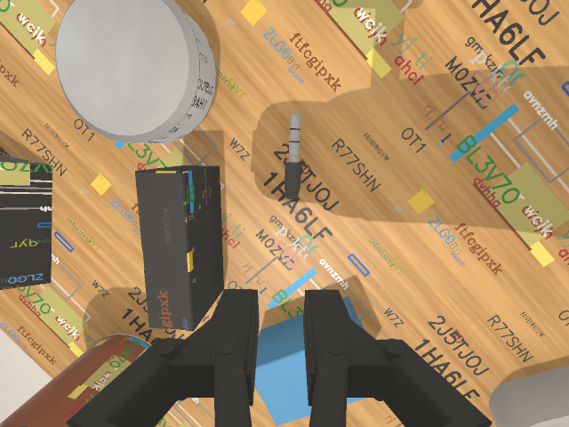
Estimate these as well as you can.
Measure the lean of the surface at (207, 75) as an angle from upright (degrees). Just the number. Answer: 0
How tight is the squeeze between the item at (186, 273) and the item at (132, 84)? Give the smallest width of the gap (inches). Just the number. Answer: 0.6
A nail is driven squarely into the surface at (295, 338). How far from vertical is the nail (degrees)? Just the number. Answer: 90
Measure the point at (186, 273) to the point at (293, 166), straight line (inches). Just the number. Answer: 3.5
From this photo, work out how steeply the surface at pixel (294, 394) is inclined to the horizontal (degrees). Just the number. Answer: 0
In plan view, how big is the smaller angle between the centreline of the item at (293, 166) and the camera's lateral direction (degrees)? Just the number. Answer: 88
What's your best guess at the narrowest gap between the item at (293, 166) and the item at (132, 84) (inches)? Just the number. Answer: 2.0
